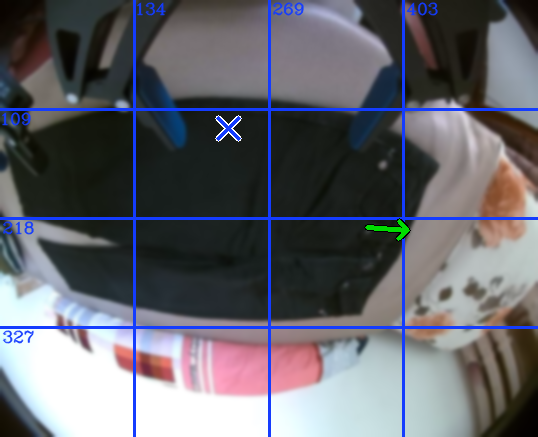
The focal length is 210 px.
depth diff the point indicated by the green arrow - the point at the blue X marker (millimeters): 75
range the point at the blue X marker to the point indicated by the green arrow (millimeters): 286
